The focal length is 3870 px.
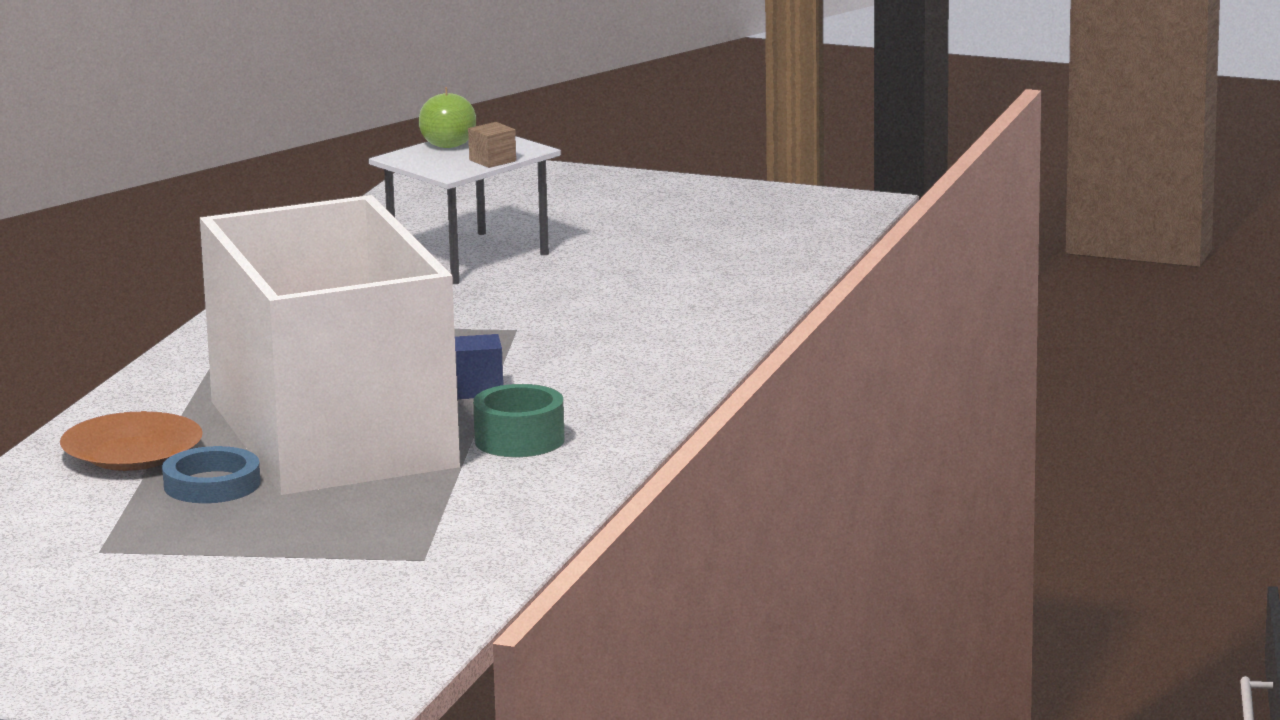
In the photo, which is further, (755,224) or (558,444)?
(755,224)

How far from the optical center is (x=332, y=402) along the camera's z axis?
4.109m

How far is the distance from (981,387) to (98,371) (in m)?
2.532

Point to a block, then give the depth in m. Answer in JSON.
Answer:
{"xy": [492, 144], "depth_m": 4.729}

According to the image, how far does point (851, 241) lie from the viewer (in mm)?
4869

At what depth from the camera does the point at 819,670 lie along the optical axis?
4.280 m

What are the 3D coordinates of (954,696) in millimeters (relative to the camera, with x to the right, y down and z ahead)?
(395, 422, 4851)

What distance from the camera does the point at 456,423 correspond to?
4.168 meters

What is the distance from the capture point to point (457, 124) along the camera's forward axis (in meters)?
4.781

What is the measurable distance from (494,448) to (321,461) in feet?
0.663

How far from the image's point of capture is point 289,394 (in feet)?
13.414

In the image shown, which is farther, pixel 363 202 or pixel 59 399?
pixel 59 399

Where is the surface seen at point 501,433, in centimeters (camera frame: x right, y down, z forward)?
(-15.1, 8.0, 420.5)

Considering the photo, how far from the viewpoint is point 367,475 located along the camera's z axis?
415.1 cm

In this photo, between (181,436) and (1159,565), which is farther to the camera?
(1159,565)

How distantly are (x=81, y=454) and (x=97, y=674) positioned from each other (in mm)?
548

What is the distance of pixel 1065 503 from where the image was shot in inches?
246.58

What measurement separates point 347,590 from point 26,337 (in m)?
3.335
